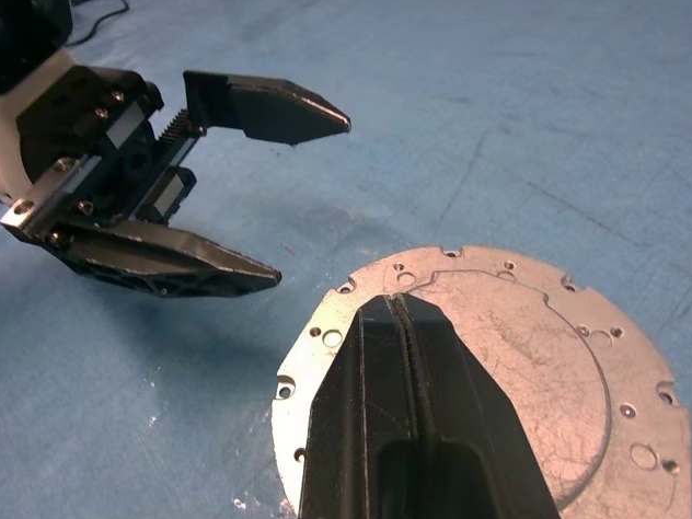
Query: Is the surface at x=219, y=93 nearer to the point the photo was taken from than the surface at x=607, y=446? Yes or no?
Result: no
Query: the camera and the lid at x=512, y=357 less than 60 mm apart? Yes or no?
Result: no
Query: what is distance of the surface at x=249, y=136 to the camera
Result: 194 mm
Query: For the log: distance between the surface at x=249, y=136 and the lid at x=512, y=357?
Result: 145 mm
